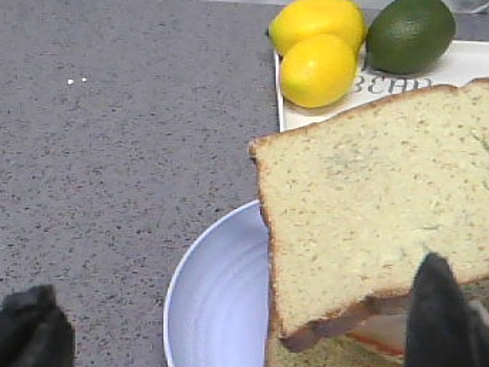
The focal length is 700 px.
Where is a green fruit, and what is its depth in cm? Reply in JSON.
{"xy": [412, 30], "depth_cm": 60.6}
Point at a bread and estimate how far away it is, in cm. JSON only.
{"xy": [384, 184], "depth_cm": 32.5}
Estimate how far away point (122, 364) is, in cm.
37.6
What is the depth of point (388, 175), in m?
0.327
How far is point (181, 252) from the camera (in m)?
0.447
